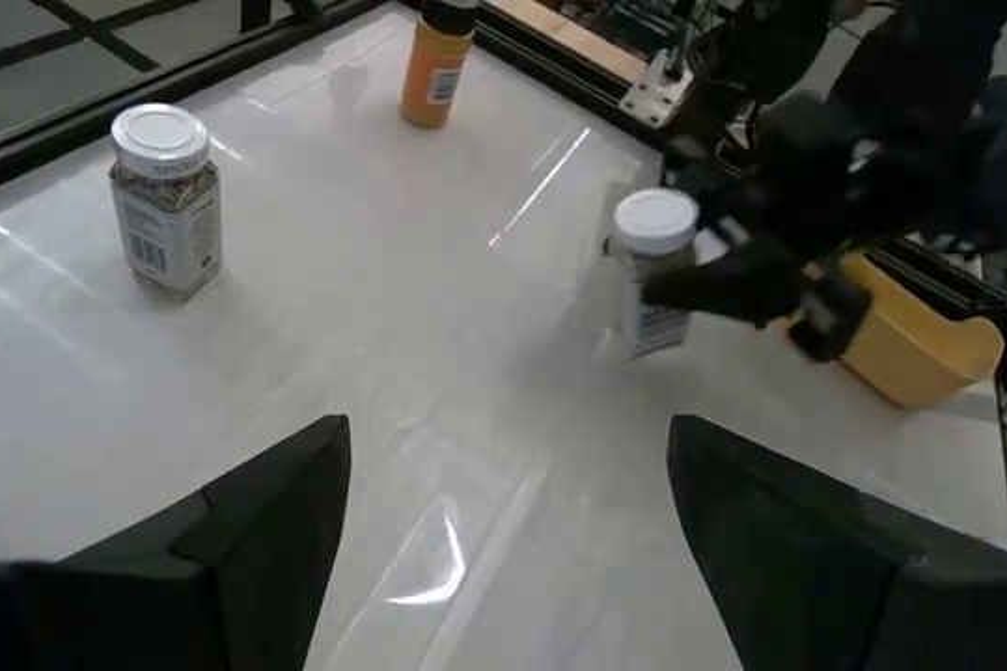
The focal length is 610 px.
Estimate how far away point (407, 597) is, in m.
0.31
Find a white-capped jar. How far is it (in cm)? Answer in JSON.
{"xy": [165, 176], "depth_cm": 30.1}
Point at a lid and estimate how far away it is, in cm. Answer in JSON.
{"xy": [161, 136], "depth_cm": 30.0}
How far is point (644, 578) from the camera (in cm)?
34.9
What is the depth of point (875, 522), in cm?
6.7
